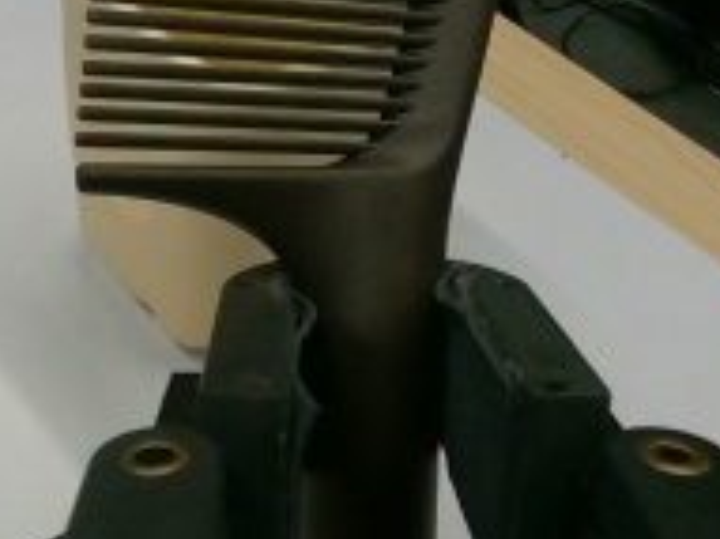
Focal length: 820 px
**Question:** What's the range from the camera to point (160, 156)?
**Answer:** 3.6 in

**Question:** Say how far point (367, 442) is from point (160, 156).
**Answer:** 1.6 in

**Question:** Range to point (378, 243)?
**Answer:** 3.5 in

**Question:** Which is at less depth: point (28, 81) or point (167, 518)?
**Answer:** Point (167, 518)

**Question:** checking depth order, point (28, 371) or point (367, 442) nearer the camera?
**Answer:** Point (367, 442)

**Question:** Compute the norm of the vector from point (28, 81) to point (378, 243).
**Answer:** 11.3 in

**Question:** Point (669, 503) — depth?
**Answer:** 2.5 in

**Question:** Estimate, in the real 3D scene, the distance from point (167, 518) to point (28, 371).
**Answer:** 8.0 in

